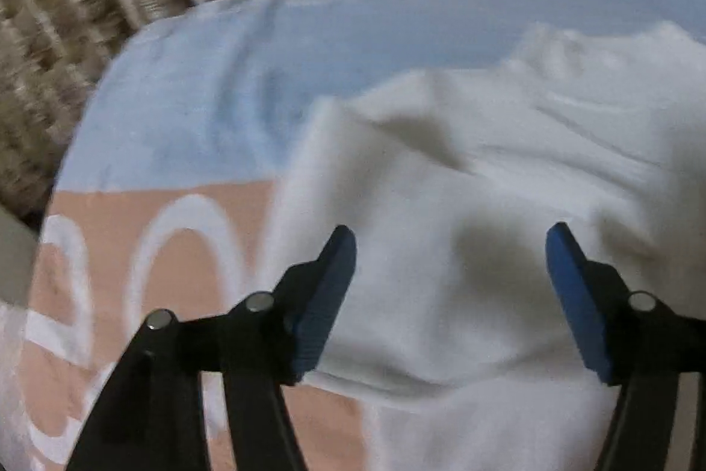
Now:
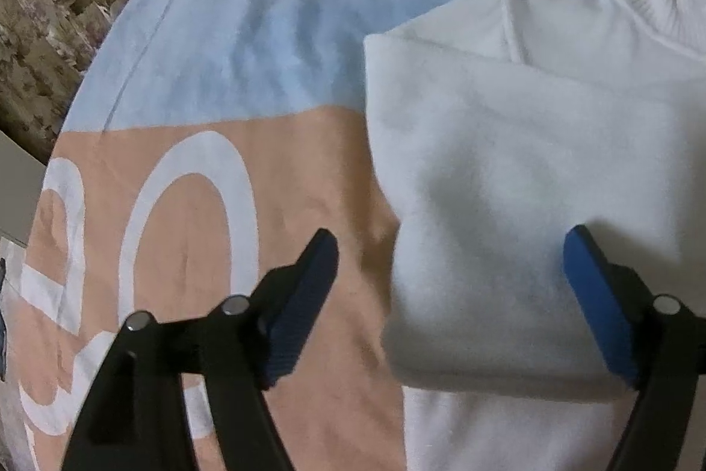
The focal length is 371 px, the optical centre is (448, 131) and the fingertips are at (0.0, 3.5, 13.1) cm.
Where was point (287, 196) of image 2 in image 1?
[267, 244]
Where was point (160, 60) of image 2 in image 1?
[144, 131]
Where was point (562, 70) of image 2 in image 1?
[474, 133]
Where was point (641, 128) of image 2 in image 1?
[549, 171]
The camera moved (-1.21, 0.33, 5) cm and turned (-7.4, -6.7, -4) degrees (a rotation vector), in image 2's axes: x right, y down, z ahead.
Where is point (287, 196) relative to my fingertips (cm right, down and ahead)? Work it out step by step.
Match in image 1: (267, 244)
Lens distortion: too large to triangulate
Depth by eye ≈ 14.9 cm
Right of the camera ≈ -7.0 cm
Down from the camera ≈ 2.8 cm
From the fingertips = (right, down, depth) − fingertips = (-7.0, 2.8, 14.9) − (0.0, 3.5, 13.1) = (-7.0, -0.7, 1.8) cm
Is that point where the fingertips would close? no
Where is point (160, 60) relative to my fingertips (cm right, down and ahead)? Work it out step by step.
Match in image 1: (144, 131)
Lens distortion: too large to triangulate
Depth by eye ≈ 20.5 cm
Right of the camera ≈ -20.9 cm
Down from the camera ≈ -5.2 cm
From the fingertips = (right, down, depth) − fingertips = (-20.9, -5.2, 20.5) − (0.0, 3.5, 13.1) = (-20.9, -8.7, 7.4) cm
Is that point where the fingertips would close? no
